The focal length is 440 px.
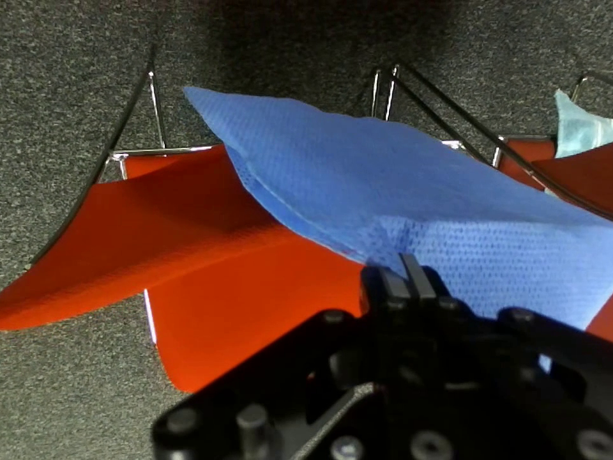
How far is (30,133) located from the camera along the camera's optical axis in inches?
35.49

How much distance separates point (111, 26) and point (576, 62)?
40.01 inches

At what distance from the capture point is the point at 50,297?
0.232 m

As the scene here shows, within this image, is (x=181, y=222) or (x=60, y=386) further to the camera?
(x=60, y=386)

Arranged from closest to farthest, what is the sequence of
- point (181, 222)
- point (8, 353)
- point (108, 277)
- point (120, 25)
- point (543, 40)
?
point (108, 277)
point (181, 222)
point (120, 25)
point (543, 40)
point (8, 353)

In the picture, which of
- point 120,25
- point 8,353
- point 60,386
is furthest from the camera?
point 60,386

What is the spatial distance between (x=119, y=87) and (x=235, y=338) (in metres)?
0.568

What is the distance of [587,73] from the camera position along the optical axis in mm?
1027

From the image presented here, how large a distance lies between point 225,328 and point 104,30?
0.610 meters

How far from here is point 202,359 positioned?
2.253 ft

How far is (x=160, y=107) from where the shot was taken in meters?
0.917

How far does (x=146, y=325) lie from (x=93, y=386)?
0.925ft

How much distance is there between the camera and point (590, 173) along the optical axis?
0.496m

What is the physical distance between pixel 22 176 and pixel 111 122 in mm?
230

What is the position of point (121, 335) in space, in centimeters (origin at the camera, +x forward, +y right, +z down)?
(120.9, -51.0, 29.1)

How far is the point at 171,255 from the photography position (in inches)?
9.20

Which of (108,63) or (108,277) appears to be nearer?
(108,277)

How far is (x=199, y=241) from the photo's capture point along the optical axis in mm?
239

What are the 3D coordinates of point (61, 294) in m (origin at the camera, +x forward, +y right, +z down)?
(0.231, -0.129, 0.034)

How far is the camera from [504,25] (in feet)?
3.103

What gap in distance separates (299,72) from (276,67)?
0.163ft

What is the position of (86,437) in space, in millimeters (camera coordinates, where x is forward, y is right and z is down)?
(1396, -699, 659)

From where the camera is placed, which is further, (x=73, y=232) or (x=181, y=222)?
(x=73, y=232)
